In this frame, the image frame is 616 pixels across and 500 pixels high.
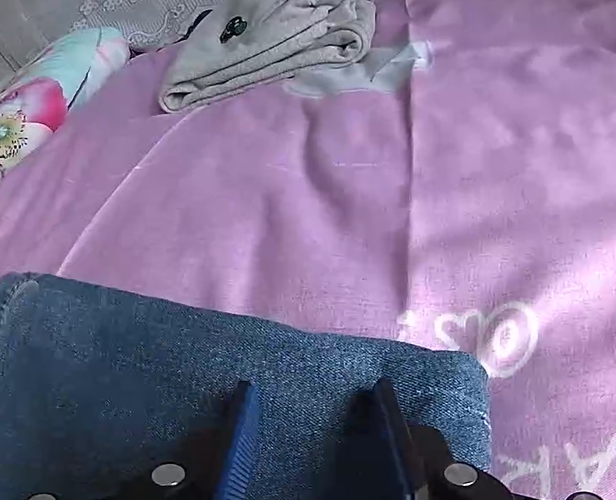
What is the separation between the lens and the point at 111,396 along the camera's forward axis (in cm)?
12.5

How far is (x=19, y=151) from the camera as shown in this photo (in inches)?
20.35

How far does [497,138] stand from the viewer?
23.4 cm

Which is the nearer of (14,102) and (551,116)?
(551,116)

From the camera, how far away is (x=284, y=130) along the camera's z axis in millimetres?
323

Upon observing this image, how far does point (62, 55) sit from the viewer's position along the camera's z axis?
2.124 ft

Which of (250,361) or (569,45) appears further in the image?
(569,45)

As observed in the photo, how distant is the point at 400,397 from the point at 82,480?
10.1 centimetres

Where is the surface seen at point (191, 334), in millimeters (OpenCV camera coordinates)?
(-38, 27, 134)

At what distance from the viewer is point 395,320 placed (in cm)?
15.7

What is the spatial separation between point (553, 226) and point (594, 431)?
95 mm

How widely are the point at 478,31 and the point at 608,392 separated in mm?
380

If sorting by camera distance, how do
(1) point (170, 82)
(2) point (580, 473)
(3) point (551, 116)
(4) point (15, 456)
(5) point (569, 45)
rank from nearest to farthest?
(2) point (580, 473), (4) point (15, 456), (3) point (551, 116), (5) point (569, 45), (1) point (170, 82)

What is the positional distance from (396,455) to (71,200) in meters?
0.385

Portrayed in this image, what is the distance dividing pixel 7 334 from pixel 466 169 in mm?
232

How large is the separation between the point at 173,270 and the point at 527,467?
192 millimetres

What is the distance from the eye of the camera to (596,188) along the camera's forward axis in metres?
0.176

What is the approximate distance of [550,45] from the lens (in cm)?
32.1

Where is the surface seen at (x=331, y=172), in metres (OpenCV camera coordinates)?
(0.014, -0.046, 0.253)

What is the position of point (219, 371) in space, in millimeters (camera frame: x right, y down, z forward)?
(-27, 36, 123)

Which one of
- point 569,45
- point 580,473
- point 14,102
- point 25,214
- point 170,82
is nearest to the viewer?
point 580,473

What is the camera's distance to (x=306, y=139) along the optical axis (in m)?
0.299

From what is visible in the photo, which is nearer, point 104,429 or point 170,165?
point 104,429
